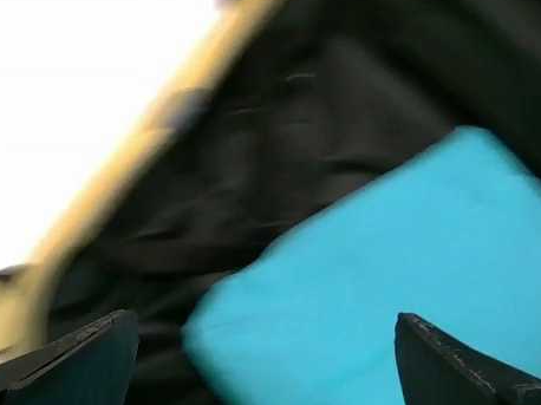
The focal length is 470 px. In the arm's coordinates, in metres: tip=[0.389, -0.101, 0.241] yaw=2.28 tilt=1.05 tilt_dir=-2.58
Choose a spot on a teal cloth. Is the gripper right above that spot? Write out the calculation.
Teal cloth: pixel (443, 313)
Spot straight below the gripper: (209, 330)
Gap right in the picture ≈ 0.174 m
Gap up in the picture ≈ 0.013 m
Picture right, in the arm's axes = (cos(yaw), sin(yaw)) = (cos(2.28), sin(2.28)) = (-0.651, 0.759)
Picture up, in the arm's axes = (-sin(yaw), cos(yaw)) = (-0.759, -0.651)
Move = gap right * picture right + gap up * picture up = 0.174 * (-0.651, 0.759) + 0.013 * (-0.759, -0.651) = (-0.123, 0.124) m
Goal = tip + move = (0.389, -0.101) + (-0.123, 0.124) = (0.266, 0.023) m
Distance to move = sqrt((-0.123)^2 + 0.124^2) = 0.175 m
Lined up (within 0.02 m)? 0.175 >= 0.02, so no
